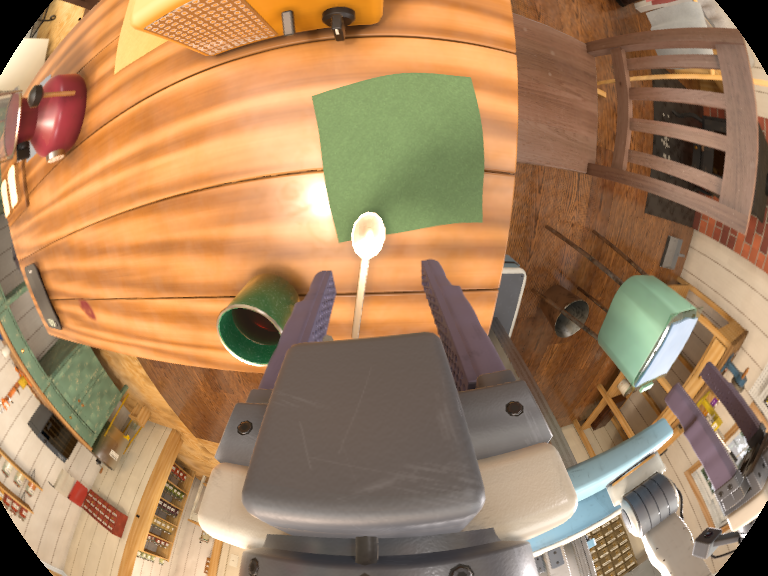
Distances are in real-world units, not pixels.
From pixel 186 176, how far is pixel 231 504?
0.345 meters

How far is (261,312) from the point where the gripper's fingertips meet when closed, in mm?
139

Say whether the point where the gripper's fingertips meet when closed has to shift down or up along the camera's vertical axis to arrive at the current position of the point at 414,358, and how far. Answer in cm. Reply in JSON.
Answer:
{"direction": "down", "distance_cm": 1.9}

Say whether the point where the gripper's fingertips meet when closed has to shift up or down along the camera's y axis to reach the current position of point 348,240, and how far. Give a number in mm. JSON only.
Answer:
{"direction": "up", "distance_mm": 46}

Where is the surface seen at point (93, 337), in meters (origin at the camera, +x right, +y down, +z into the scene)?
(-0.737, 0.126, 0.367)

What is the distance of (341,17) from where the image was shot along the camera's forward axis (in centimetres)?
13.6

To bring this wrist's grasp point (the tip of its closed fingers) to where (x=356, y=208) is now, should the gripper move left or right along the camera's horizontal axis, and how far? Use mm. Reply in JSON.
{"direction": "left", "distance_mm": 25}

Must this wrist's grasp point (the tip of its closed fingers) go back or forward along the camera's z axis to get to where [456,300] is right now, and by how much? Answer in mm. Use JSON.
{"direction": "back", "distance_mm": 51}

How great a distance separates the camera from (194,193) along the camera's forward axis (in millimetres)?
252

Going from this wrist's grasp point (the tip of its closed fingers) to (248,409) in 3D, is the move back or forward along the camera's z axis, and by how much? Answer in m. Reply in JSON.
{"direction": "back", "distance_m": 0.108}

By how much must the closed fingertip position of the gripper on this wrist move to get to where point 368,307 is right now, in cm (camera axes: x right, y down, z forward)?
(-1.6, 3.2, 16.7)

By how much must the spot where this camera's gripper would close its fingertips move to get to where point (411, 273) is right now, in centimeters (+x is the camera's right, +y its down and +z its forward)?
(3.7, -1.0, 14.5)

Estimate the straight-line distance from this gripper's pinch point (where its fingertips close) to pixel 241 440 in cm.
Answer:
12.9

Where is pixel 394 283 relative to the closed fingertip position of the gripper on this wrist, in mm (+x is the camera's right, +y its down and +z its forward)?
(17, 2, 151)

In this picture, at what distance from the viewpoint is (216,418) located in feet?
5.797

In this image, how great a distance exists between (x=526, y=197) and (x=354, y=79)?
3.442 feet

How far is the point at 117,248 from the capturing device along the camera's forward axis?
0.895 feet

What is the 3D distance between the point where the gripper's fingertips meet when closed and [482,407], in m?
0.121

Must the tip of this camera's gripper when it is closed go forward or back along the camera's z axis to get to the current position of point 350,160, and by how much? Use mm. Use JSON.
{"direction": "forward", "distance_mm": 80}

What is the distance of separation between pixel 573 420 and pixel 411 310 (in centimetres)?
288.3
